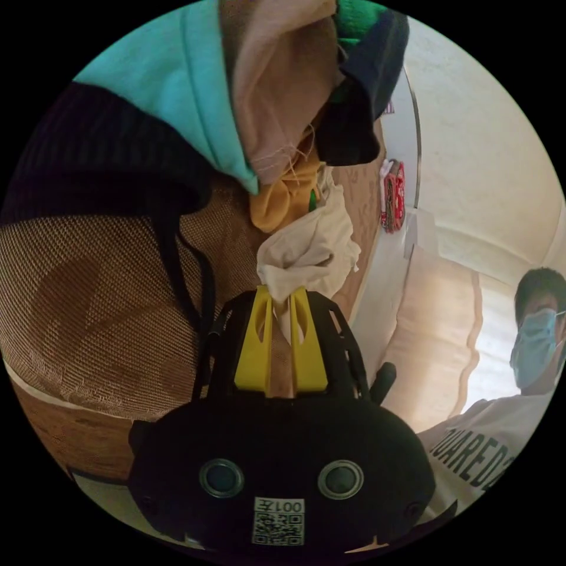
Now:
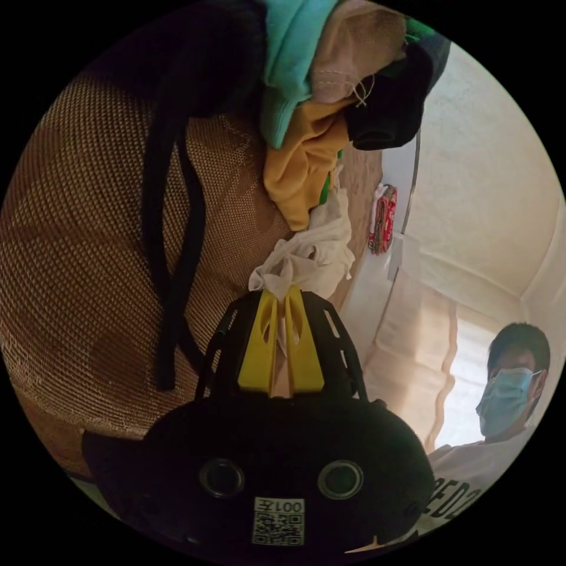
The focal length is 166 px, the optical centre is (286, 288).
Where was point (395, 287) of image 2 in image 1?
[412, 265]
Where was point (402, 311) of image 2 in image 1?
[422, 289]
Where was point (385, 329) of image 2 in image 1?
[406, 308]
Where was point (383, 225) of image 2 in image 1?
[393, 203]
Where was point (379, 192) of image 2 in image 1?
[385, 169]
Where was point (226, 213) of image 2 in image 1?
[228, 258]
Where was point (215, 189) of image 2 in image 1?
[215, 245]
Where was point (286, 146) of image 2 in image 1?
[262, 189]
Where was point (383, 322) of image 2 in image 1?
[403, 302]
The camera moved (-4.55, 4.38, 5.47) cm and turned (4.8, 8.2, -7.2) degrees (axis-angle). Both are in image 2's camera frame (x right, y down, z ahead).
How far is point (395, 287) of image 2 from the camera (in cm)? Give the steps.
Match in image 1: (412, 265)
Lens distortion: too large to triangulate
Depth ≈ 147.4 cm
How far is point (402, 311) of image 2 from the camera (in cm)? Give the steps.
Match in image 1: (422, 289)
Lens distortion: too large to triangulate
Depth ≈ 131.8 cm
